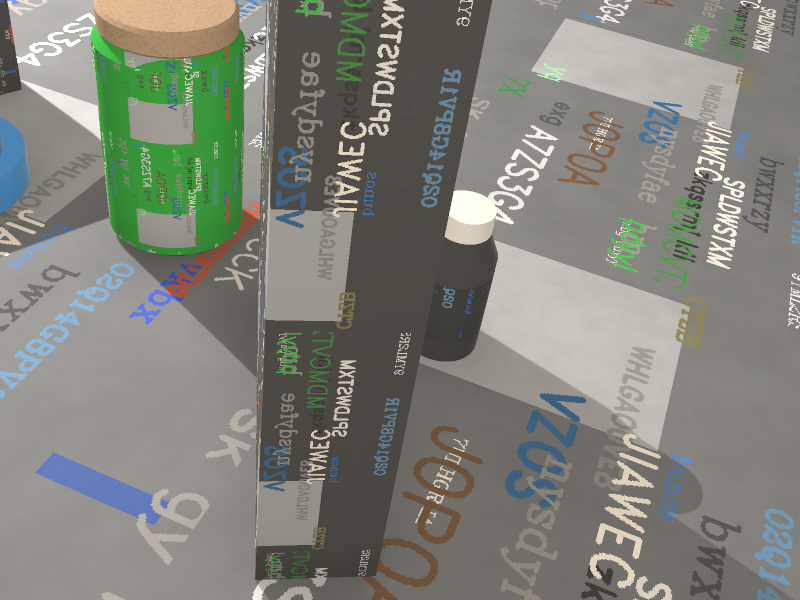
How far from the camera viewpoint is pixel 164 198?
517 mm

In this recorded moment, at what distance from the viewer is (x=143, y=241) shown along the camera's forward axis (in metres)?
0.540

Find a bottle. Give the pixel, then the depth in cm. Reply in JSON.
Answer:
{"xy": [462, 278], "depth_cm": 47.4}

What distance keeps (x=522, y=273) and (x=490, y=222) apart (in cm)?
12.7

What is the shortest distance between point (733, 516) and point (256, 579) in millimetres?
241

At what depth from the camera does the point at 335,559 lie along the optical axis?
393 millimetres

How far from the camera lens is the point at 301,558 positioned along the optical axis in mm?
390

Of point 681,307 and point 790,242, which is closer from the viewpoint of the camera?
point 681,307

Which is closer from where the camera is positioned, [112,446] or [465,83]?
[465,83]

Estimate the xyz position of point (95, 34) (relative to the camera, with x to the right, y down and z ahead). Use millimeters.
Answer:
(-162, -142, 481)

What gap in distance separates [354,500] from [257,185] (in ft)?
1.020

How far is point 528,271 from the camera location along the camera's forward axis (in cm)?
58.7

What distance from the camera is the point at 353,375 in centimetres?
31.6

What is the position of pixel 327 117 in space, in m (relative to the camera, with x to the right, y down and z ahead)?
(-0.020, -0.050, 0.247)

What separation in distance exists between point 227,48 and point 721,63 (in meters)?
0.562

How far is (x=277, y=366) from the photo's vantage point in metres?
0.309

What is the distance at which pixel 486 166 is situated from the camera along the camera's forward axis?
26.62 inches

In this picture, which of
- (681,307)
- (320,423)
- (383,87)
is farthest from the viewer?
(681,307)
